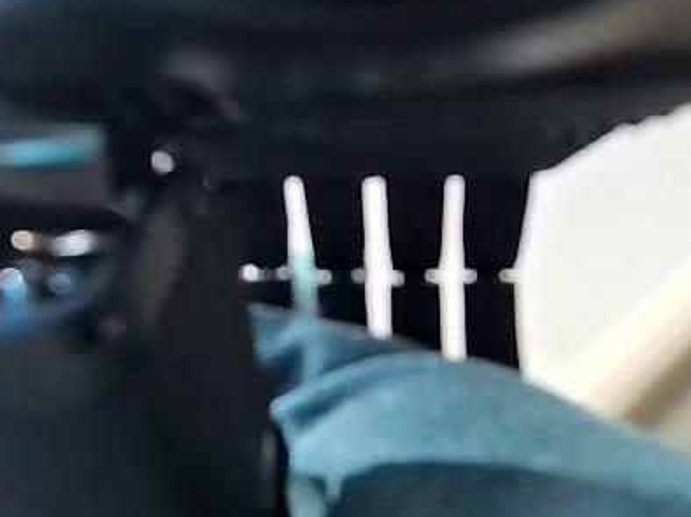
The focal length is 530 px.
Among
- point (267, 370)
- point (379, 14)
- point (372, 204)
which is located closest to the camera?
point (379, 14)

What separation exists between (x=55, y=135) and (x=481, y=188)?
0.088 metres

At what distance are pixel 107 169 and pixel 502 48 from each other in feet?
0.135

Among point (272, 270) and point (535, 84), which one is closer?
point (535, 84)

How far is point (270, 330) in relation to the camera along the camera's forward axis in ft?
0.325

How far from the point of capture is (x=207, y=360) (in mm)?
63

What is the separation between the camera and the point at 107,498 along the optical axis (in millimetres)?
59

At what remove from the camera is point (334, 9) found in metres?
0.049

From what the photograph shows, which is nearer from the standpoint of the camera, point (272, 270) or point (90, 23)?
point (90, 23)

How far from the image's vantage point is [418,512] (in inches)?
2.70

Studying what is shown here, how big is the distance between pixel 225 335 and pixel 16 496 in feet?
0.089

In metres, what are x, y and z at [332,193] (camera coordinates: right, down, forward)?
(-0.003, -0.015, 0.128)

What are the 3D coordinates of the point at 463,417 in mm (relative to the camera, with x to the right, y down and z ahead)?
(18, 24, 76)

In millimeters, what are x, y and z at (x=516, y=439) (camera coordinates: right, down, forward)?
(24, 26, 72)

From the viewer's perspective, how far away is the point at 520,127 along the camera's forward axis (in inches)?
2.31

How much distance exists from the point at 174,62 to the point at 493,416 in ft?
0.199

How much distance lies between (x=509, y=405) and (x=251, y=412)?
38 millimetres

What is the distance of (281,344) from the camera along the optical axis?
0.096 meters

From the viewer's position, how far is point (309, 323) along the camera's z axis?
10.2cm

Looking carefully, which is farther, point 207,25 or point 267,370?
point 267,370

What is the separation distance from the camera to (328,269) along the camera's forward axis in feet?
0.443

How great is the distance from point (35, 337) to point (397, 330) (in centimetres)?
9.6

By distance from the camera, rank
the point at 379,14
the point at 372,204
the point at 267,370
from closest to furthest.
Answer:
the point at 379,14 < the point at 267,370 < the point at 372,204
